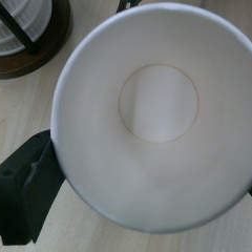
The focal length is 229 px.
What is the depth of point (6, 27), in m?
0.14
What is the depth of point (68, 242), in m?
0.16
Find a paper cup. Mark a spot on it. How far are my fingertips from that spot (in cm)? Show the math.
Where the fingertips would meet: pixel (148, 141), depth ~ 11.4 cm
Paper cup: pixel (164, 117), depth ~ 11.2 cm
Ahead = object depth - fingertip depth = 11.2 - 11.4 = -0.2 cm
Right of the fingertips ~ 0.8 cm
Down from the fingertips ~ -1.2 cm
Distance = sqrt(ahead**2 + right**2 + down**2) = sqrt((-0.2)**2 + 0.8**2 + (-1.2)**2) = 1.5 cm
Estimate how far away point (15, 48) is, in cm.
16.8
